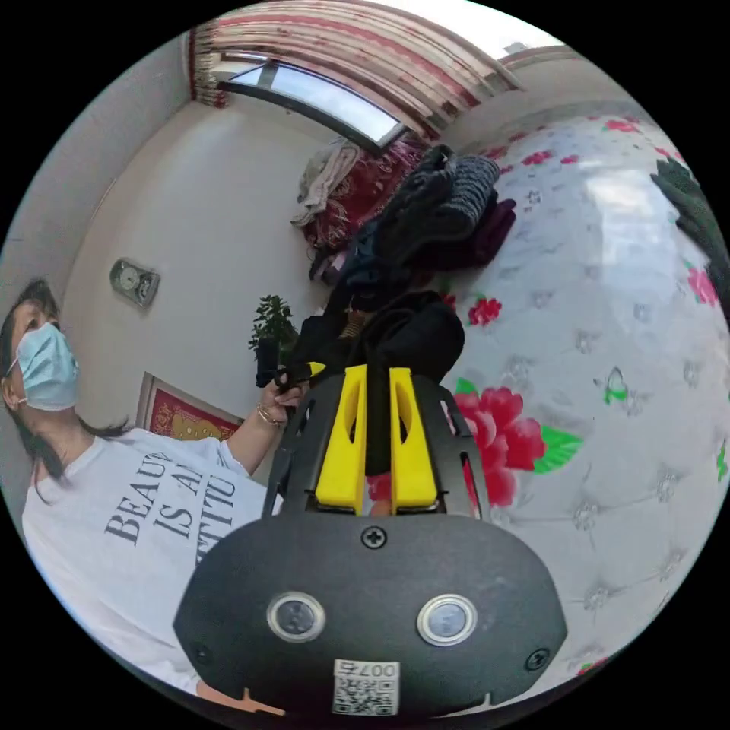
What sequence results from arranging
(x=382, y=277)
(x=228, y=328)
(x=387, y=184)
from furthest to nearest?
(x=228, y=328) > (x=387, y=184) > (x=382, y=277)

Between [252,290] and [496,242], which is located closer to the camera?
[496,242]

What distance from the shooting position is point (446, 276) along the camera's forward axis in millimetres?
820

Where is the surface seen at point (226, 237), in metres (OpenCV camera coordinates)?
(-1.357, -1.325, 1.548)

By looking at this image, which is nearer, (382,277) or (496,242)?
(496,242)

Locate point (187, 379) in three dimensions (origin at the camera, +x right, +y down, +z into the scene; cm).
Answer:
(-187.8, 4.9, 176.3)

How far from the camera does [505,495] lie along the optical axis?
0.333 metres

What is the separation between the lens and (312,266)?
188.6 cm

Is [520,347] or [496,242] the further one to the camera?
[496,242]

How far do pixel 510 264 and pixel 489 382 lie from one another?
42.1 centimetres

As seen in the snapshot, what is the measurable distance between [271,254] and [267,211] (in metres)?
0.483

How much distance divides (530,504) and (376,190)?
2186 mm

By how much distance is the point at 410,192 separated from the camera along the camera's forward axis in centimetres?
51.8

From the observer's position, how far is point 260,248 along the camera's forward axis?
1758 mm

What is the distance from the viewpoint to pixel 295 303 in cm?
208.0

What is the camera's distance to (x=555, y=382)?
13.47 inches

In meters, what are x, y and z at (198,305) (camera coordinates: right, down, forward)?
(-1.624, -0.667, 1.617)

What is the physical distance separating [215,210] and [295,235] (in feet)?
2.929

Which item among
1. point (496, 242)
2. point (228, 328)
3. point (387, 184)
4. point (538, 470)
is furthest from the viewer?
point (228, 328)

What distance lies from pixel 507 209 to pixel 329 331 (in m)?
1.091

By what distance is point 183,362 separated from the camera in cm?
169.8

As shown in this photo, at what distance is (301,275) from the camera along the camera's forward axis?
2036 millimetres

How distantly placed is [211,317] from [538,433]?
2.422 m
